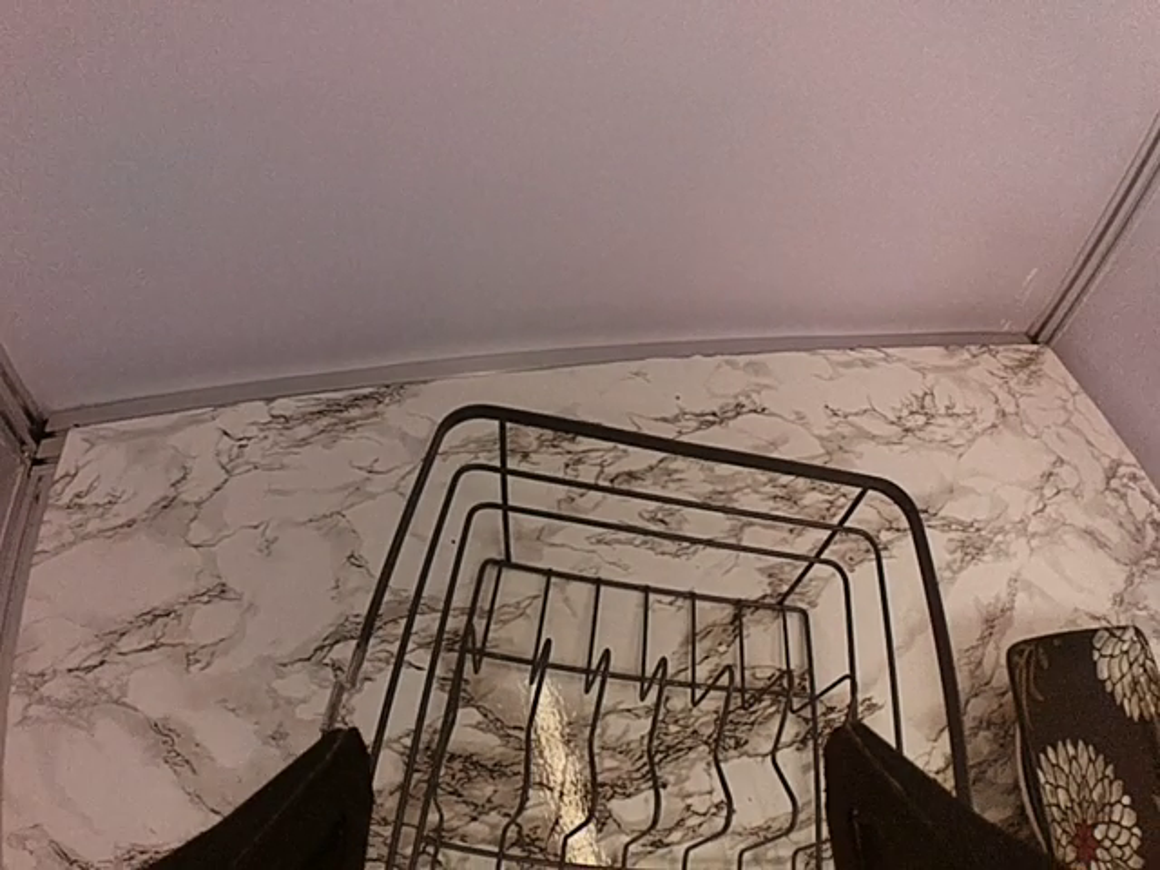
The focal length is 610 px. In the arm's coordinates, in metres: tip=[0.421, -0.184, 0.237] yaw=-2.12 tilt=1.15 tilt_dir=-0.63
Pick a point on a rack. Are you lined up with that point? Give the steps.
Rack: at (609, 653)
Spot straight below the gripper: (525, 853)
Offset right in the image ≈ 0.045 m
Offset up in the image ≈ 0.117 m
Image right, in the arm's axes = (cos(yaw), sin(yaw)) = (cos(-2.12), sin(-2.12)) = (-0.522, -0.853)
Image up, in the arm's axes = (-sin(yaw), cos(yaw)) = (0.853, -0.522)
Move = offset right × image right + offset up × image up = 0.045 × (-0.522, -0.853) + 0.117 × (0.853, -0.522) = (0.076, -0.099) m
New position = tip + move = (0.421, -0.184) + (0.076, -0.099) = (0.497, -0.283) m
Length of the move = √(0.076² + (-0.099)²) = 0.125 m
Lined up (within 0.02 m)? 0.125 ≥ 0.02, so no
